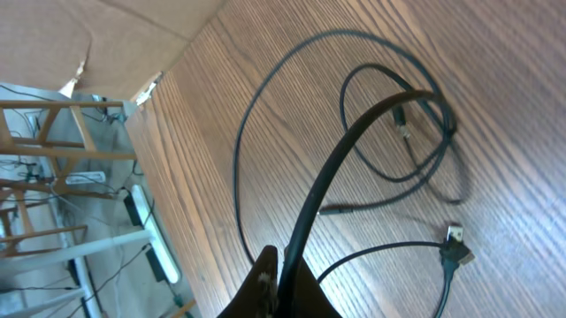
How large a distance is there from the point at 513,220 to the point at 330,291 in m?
0.183

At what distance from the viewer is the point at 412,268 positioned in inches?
10.57

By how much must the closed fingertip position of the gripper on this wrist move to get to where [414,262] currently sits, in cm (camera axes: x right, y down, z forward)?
(12.3, 6.3, 17.2)

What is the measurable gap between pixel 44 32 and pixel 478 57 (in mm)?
425

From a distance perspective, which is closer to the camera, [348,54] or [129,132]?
[348,54]

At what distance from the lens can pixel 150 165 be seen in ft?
1.501

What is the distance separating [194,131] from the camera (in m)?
0.409

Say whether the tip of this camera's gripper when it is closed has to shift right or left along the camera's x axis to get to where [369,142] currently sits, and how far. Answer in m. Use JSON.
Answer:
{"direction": "right", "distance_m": 0.086}

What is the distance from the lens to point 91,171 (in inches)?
84.94

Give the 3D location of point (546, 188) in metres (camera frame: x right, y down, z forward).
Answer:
(0.204, 0.023, 0.220)

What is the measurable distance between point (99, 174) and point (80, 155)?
0.633 metres

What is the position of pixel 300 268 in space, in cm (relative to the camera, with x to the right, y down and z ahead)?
(0.4, 2.9, 7.5)

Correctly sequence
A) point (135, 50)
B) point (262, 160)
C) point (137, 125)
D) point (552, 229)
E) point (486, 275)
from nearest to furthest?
point (552, 229), point (486, 275), point (262, 160), point (135, 50), point (137, 125)

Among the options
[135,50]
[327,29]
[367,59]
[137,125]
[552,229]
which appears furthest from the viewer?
[137,125]

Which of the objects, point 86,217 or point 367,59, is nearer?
point 367,59

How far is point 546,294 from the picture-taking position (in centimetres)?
22.2

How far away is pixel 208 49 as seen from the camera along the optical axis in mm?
393

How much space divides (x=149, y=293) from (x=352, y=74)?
79.92 inches

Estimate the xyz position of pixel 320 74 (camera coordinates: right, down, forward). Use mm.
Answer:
(40, -93, 313)

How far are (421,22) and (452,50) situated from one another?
39 millimetres

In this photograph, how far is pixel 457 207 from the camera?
0.250 metres

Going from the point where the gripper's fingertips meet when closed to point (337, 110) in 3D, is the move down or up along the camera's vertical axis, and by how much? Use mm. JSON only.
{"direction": "up", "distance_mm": 85}

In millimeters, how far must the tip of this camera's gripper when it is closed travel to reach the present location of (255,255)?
279

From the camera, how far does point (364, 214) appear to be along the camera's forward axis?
0.954 feet

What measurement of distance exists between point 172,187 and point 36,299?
263.5 cm

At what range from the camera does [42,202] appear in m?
2.288
